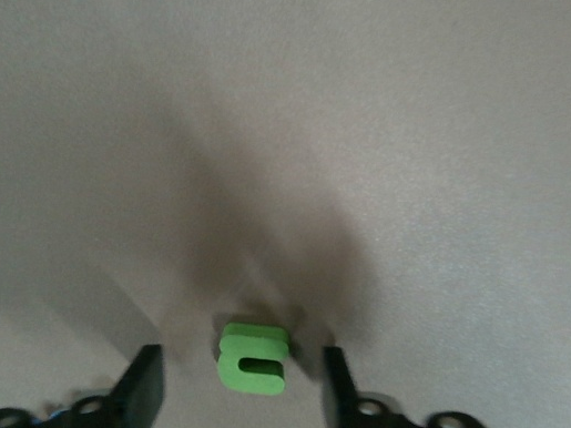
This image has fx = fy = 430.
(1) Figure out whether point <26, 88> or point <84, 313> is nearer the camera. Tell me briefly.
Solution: The nearer to the camera, of point <84, 313> and point <26, 88>, is point <26, 88>.
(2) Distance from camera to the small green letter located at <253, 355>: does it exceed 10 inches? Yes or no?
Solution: no
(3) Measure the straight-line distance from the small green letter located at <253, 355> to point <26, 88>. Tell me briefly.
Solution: The small green letter located at <253, 355> and point <26, 88> are 4.4 inches apart.
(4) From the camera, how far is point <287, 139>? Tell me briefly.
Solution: Along the camera's viewing axis, point <287, 139> is 5.3 inches out.
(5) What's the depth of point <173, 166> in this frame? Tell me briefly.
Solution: In this image, the depth of point <173, 166> is roughly 5.4 inches.
